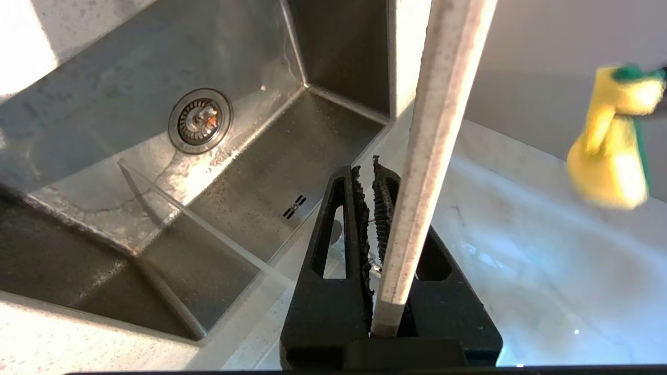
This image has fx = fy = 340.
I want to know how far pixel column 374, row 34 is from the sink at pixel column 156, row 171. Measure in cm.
40.8
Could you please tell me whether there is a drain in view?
Yes, there is.
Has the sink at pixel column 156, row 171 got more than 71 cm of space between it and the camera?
No
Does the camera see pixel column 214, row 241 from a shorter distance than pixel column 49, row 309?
No
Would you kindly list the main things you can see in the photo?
I can see a metal sink with a drain, a pale countertop, a black gripper, a long pale bar, a thin translucent strip and a blurry yellow and green object.
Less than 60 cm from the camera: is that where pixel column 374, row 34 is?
Yes
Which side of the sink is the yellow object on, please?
To the right of the sink.
